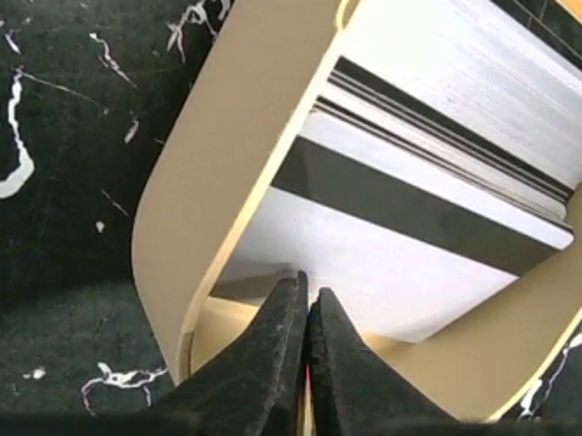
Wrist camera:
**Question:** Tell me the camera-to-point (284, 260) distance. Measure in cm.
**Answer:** ~14.3 cm

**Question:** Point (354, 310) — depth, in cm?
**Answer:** ~16.3 cm

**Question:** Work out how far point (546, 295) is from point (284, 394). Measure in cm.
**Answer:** ~10.2 cm

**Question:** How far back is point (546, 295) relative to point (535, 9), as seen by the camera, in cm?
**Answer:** ~3.7 cm

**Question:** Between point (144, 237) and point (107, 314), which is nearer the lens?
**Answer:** point (144, 237)

